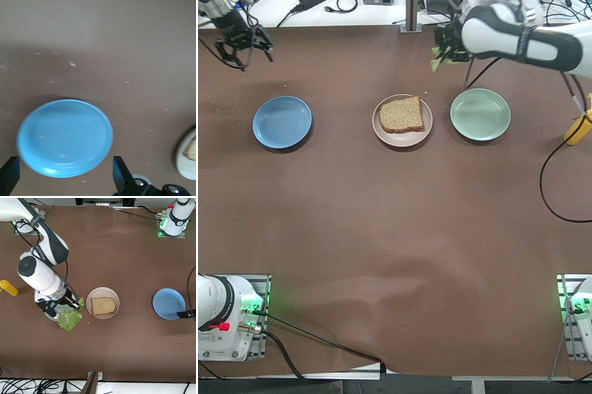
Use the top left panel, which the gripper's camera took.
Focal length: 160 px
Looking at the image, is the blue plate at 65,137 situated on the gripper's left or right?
left
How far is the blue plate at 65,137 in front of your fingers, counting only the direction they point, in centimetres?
18.9
